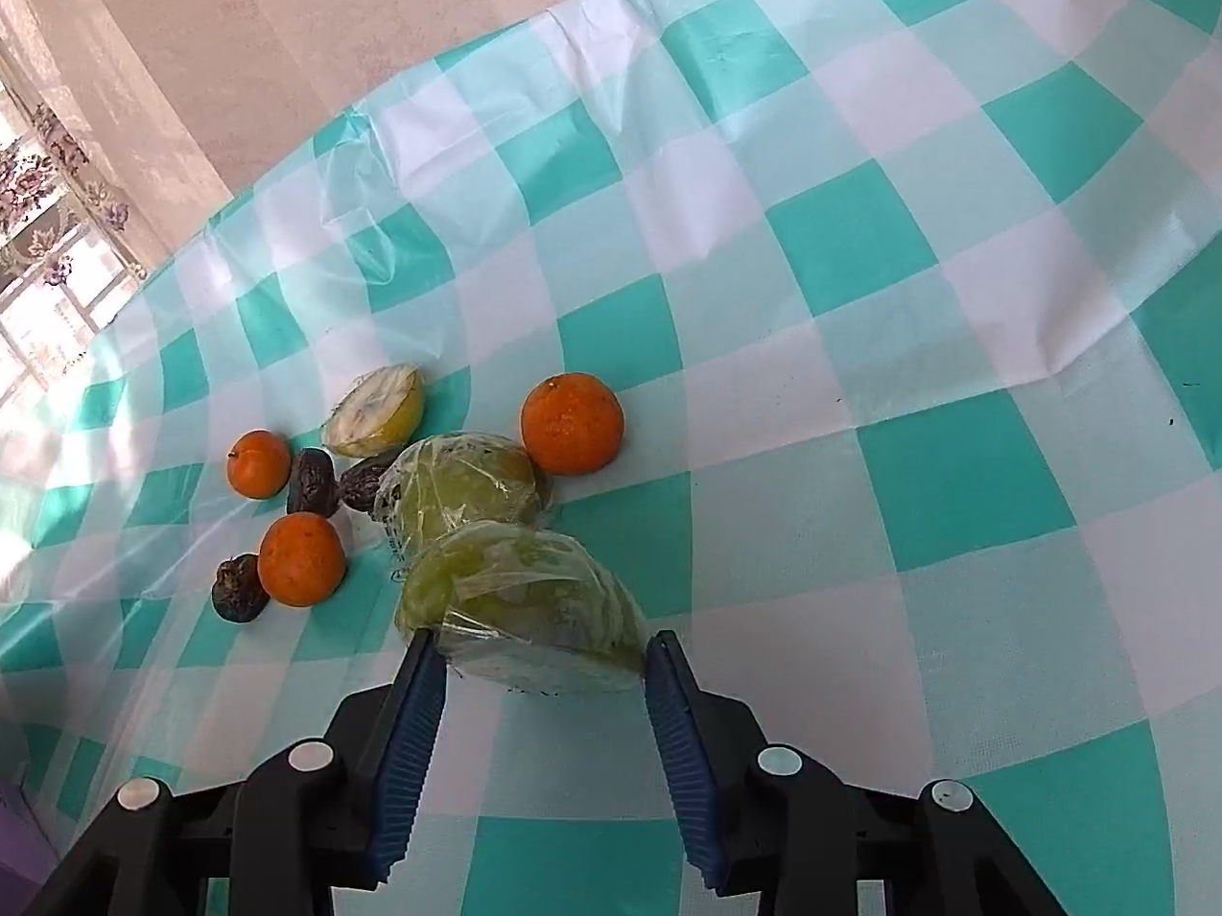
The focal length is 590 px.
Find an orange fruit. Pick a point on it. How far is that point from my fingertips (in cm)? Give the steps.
Where the fingertips would meet: pixel (549, 663), depth ≈ 12.9 cm
Orange fruit: pixel (569, 421), depth ≈ 20.3 cm
Forward = object depth − fingertip depth = 20.3 − 12.9 = 7.4 cm
Right of the fingertips ≈ 0.7 cm
Down from the fingertips ≈ -6.4 cm
Total distance = √(forward² + right² + down²) = √(7.4² + 0.7² + (-6.4)²) = 9.8 cm
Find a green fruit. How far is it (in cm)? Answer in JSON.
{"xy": [441, 485], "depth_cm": 20.0}
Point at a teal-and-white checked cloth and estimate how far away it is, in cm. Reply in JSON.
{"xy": [921, 230], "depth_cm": 17.2}
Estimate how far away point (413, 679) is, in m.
0.10
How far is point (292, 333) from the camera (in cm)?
35.6
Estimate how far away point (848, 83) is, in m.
0.18
